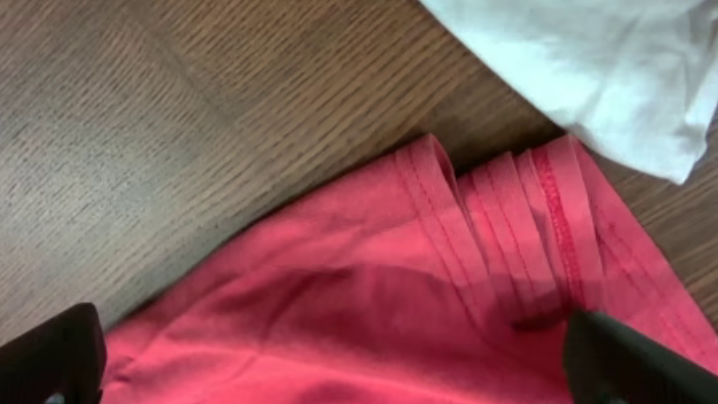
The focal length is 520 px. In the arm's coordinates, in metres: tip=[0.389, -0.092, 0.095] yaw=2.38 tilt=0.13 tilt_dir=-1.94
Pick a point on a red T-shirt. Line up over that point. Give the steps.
Red T-shirt: pixel (369, 317)
Where the gripper would land: (359, 149)
Error right in the image ≈ 0.006 m
Error up in the image ≈ -0.065 m
Image right, in the arm's axes = (cos(yaw), sin(yaw)) = (cos(2.38), sin(2.38)) = (-0.724, 0.690)
Image up, in the arm's axes = (-sin(yaw), cos(yaw)) = (-0.690, -0.724)
Move = error right * image right + error up * image up = 0.006 * (-0.724, 0.690) + (-0.065) * (-0.690, -0.724) = (0.041, 0.051) m
Goal = tip + move = (0.389, -0.092) + (0.041, 0.051) = (0.430, -0.041) m
Distance to move = sqrt(0.041^2 + 0.051^2) = 0.065 m
Already lined up (within 0.02 m)? 0.065 >= 0.02, so no
